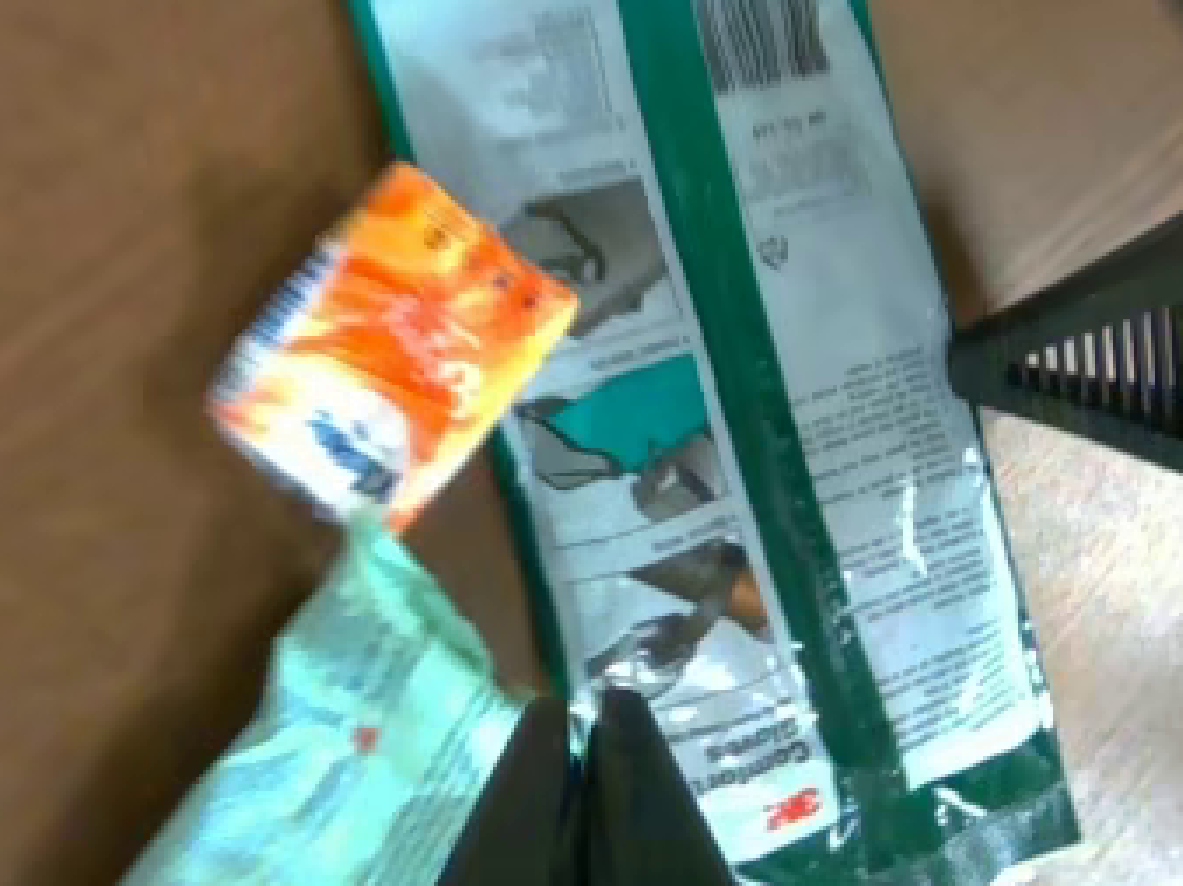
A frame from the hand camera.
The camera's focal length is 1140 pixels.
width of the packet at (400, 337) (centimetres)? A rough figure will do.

7 centimetres

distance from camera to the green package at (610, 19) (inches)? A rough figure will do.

12 inches

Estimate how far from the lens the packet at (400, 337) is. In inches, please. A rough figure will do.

10 inches

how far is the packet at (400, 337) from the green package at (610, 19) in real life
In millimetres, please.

106 millimetres

